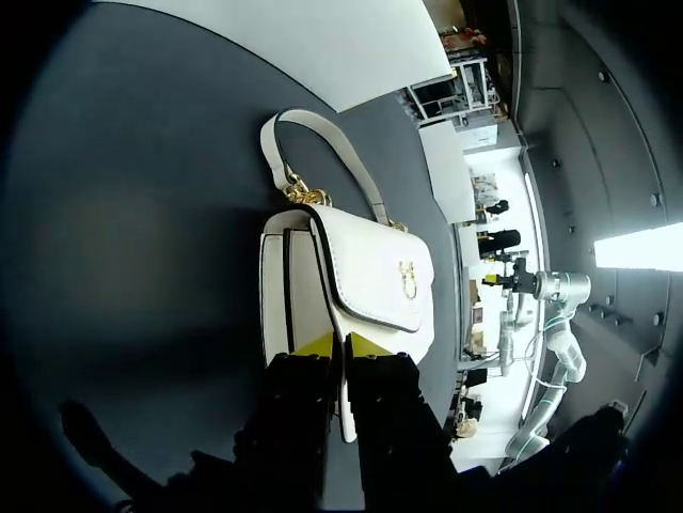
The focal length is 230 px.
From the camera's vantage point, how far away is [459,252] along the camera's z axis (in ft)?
4.751

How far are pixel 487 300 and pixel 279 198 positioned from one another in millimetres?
5542

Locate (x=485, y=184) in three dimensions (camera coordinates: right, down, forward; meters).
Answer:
(3.606, -1.758, 4.642)

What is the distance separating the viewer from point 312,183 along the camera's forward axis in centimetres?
18.6

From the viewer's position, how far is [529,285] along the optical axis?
52.2 centimetres

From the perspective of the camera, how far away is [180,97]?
0.086 metres

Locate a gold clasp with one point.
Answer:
(409, 281)

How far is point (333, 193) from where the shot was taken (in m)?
0.211

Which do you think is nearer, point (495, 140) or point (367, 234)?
point (367, 234)

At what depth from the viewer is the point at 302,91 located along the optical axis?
18.4cm

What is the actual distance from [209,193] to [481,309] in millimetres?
5553

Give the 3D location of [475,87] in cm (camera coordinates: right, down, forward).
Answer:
(221.8, -276.4, 245.5)

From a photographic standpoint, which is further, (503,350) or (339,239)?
(503,350)

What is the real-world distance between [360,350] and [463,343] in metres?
1.676

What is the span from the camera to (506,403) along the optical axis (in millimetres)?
3280

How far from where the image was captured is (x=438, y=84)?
8.155 feet

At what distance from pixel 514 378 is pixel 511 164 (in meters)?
5.139

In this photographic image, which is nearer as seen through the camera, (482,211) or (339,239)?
(339,239)
